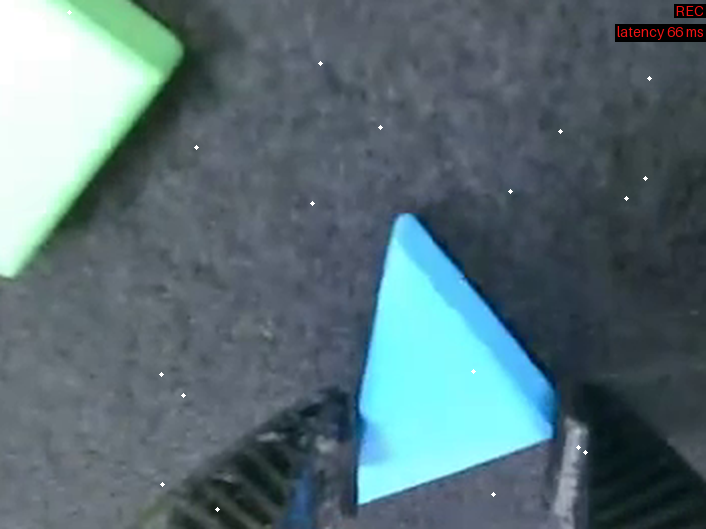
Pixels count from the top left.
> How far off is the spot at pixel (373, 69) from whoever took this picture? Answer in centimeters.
11
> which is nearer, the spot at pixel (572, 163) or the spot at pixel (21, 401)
spot at pixel (572, 163)
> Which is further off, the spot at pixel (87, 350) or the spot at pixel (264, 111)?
spot at pixel (87, 350)
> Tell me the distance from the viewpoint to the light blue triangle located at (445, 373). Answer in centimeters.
12
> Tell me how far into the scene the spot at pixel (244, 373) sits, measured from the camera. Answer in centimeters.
14
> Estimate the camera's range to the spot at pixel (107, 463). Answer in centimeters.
16
